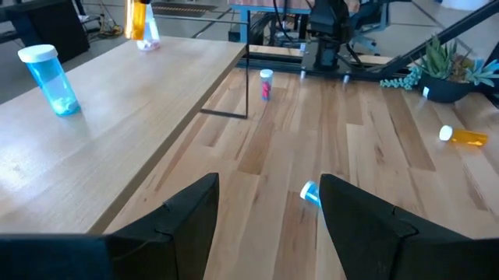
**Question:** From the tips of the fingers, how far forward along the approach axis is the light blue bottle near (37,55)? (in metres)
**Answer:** Approx. 0.12 m.

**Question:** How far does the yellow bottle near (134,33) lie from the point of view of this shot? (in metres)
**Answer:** About 0.31 m from the camera.

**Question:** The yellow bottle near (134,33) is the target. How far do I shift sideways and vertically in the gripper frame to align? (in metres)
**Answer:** It's 0.15 m to the left and 0.08 m up.

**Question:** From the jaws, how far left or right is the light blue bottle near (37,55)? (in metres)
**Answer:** Estimate: 0.19 m to the left.

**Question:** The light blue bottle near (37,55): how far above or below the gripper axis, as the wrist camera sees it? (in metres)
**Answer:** Nudge it 0.05 m up.

